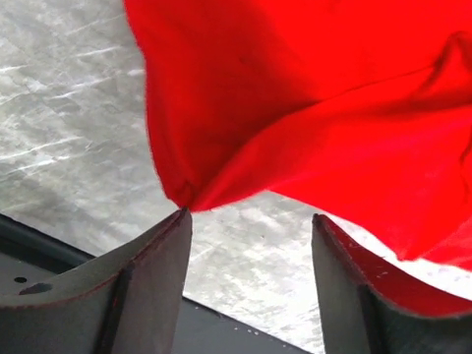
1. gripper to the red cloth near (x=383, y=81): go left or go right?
right
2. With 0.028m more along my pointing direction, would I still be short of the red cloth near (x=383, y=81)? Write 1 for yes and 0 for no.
1
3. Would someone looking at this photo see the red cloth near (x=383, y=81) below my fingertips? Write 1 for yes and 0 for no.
0
